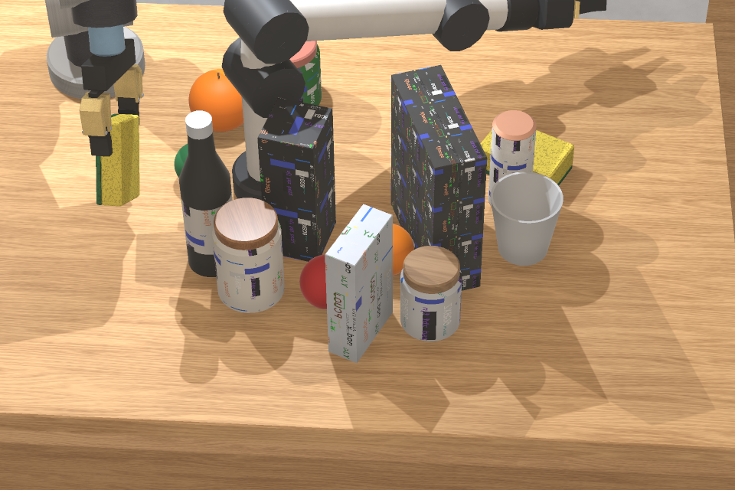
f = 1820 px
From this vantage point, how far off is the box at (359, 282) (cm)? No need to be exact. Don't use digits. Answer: Two hundred one centimetres
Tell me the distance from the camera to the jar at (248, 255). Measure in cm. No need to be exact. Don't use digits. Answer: Two hundred eight centimetres
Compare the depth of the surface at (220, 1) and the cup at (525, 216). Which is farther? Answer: The surface at (220, 1)
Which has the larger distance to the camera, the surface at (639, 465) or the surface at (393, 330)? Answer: The surface at (639, 465)
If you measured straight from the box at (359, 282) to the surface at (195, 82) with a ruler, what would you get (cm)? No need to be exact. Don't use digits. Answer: Forty-seven centimetres
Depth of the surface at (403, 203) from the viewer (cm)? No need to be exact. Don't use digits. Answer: Two hundred twenty-one centimetres
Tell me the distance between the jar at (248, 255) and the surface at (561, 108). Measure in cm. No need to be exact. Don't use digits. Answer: Fifty-four centimetres
